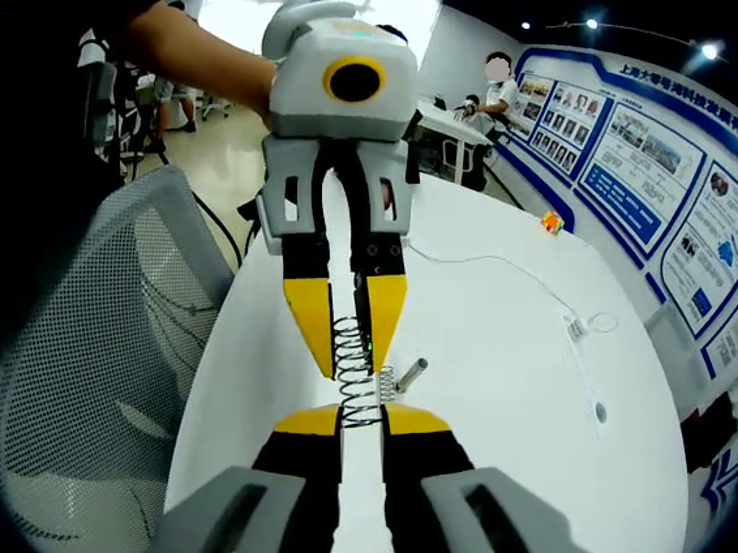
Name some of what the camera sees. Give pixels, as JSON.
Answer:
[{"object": "mesh chair", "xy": [85, 371]}]

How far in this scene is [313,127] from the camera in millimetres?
128

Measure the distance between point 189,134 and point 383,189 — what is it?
3.540 metres

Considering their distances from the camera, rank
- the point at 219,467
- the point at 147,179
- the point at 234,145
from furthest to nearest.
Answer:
1. the point at 234,145
2. the point at 147,179
3. the point at 219,467

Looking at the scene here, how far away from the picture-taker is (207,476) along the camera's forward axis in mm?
157

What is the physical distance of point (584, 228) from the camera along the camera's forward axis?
1.999 m

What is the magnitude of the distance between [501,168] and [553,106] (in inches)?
54.03

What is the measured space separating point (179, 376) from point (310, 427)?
26.6 cm

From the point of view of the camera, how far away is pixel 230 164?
2.100m

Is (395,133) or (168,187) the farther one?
(168,187)

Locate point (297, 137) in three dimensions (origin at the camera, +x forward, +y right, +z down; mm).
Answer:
(136, -39, -77)

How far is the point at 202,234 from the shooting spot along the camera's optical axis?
0.269 m

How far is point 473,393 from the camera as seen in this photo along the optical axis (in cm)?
29.3

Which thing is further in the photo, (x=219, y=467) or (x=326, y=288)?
(x=219, y=467)

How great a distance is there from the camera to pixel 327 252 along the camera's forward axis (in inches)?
5.16

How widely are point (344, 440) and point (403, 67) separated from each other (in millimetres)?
279

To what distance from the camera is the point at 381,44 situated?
3.47 inches

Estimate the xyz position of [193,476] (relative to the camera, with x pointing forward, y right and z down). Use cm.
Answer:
(15.2, -14.9, 17.2)
